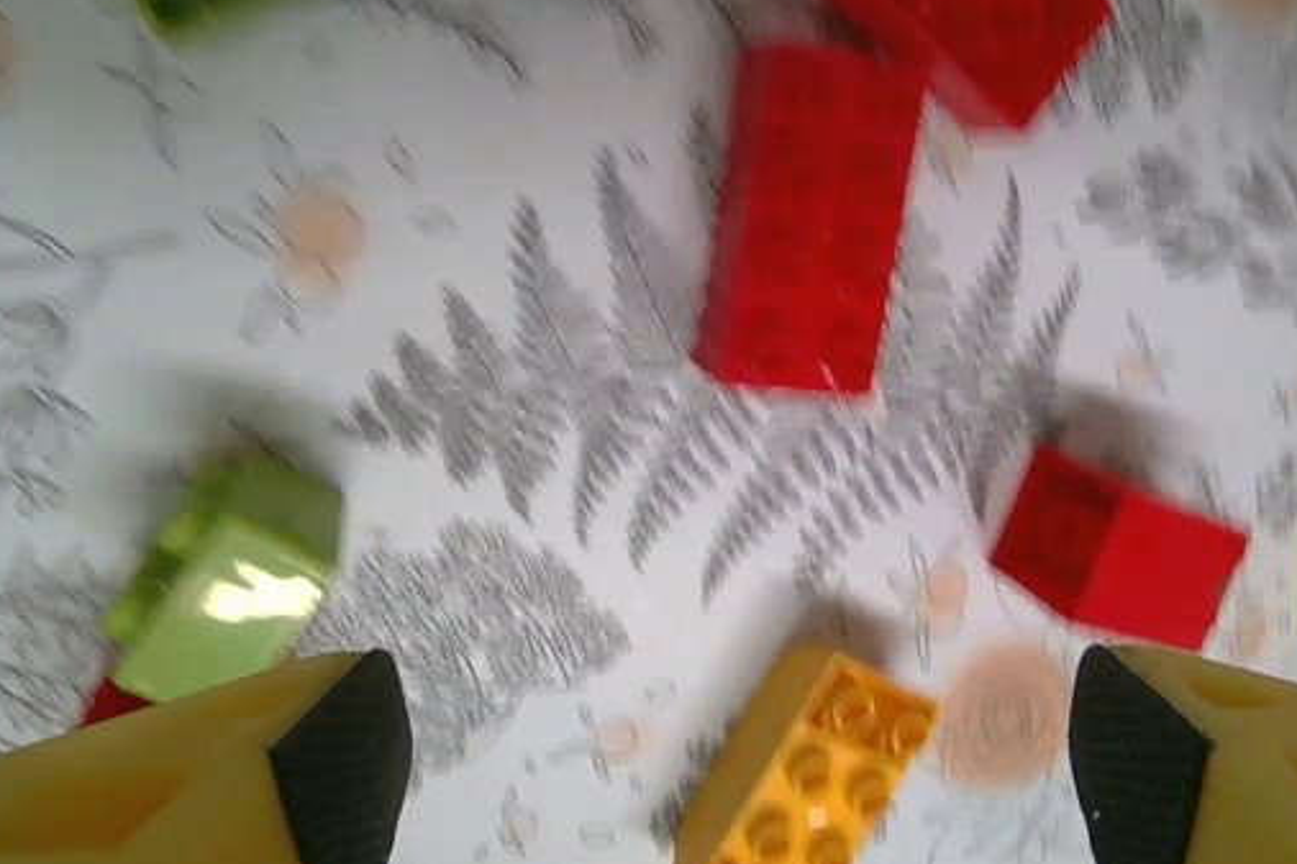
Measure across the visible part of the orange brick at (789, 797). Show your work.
Real span ≈ 3.6 cm
Endpoints: (718, 753), (864, 844)
Apparent span = √((864 − 718)² + (844 − 753)²) = 172 px
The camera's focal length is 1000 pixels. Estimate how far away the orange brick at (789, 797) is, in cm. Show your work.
Depth = focal length × real span / apparent span = 1000 × 3.6 / 172 = 20.9 cm
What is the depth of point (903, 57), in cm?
19.2
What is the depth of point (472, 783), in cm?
20.3
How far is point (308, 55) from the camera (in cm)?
16.8
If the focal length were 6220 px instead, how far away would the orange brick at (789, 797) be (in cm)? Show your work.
Depth = focal length × real span / apparent span = 6220 × 3.6 / 172 = 130.2 cm
